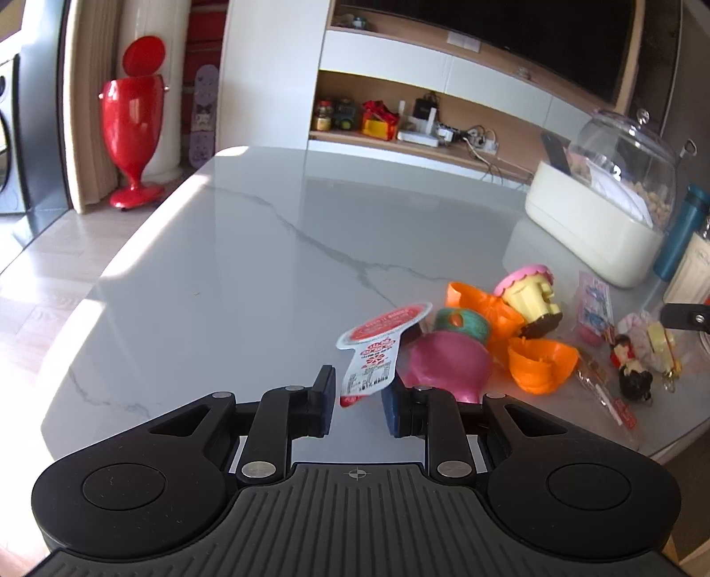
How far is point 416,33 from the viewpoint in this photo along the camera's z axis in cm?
124.7

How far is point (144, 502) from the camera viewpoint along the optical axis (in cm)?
4.4

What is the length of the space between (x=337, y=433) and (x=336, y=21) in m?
1.665

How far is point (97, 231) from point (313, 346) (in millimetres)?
1228

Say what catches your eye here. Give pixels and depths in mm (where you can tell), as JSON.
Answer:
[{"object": "doll", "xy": [633, 369], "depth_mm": 199}, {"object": "marble table", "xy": [249, 266], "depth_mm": 265}, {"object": "pink toy", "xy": [444, 360], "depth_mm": 176}, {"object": "red-and-white snack packet", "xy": [377, 351]}, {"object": "red bin", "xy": [131, 133], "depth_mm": 940}]

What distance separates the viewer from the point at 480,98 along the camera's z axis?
4.346 feet

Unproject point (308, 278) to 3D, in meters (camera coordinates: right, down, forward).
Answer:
(-0.038, -0.013, 0.265)

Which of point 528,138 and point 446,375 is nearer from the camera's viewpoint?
point 446,375

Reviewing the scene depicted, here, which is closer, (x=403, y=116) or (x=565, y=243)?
(x=565, y=243)

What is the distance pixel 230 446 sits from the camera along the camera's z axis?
0.258 feet

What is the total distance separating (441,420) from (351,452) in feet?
0.304

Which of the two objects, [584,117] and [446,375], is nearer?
[446,375]

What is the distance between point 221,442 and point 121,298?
0.198 m

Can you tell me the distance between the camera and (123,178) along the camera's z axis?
1239 mm

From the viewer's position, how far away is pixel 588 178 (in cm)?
42.3

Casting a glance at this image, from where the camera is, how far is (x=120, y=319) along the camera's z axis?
0.627ft

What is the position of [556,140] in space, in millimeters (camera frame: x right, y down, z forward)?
(288, -221, 380)

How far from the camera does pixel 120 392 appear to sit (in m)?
0.151
